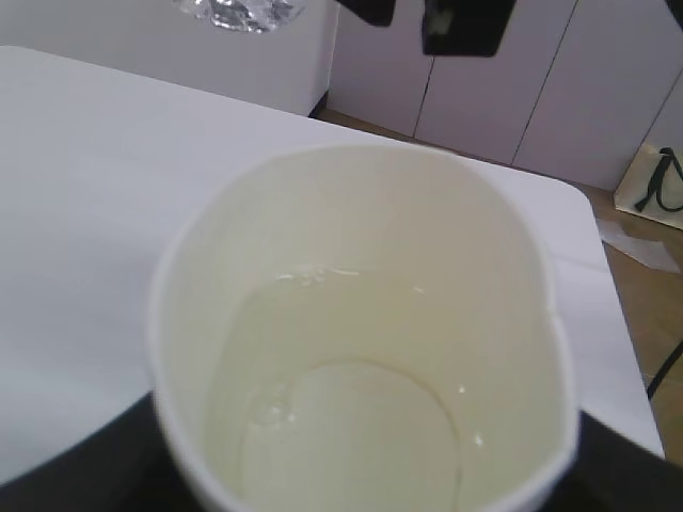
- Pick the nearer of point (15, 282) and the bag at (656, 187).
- It looks like point (15, 282) is nearer.
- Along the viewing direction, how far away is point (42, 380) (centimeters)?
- I'd say 24.8 cm.
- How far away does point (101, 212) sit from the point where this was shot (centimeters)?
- It's 35.4 cm away.
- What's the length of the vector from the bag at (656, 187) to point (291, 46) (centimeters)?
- roughly 143.2 cm
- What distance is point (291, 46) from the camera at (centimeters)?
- 150.0 cm.
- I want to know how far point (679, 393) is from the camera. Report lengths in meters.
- The depth is 1.298 m.
